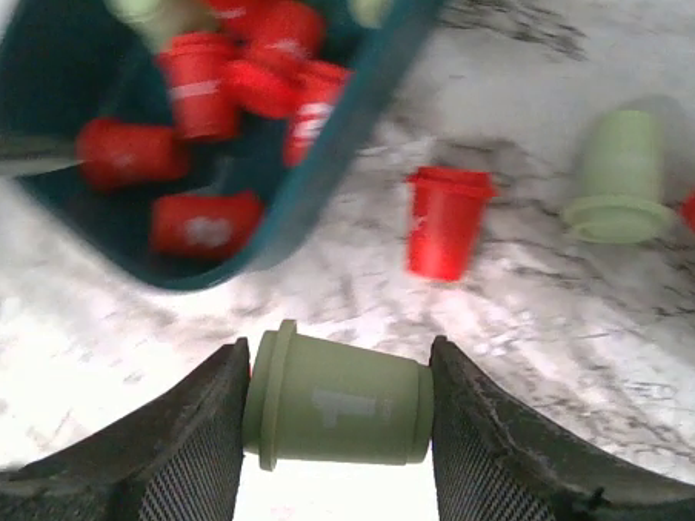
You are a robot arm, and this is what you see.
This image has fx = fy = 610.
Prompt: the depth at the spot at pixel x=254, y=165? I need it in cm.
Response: About 28.9cm

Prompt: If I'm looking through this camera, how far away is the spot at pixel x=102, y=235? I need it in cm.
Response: About 25.3cm

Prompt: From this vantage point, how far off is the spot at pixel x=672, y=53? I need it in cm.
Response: About 23.4cm

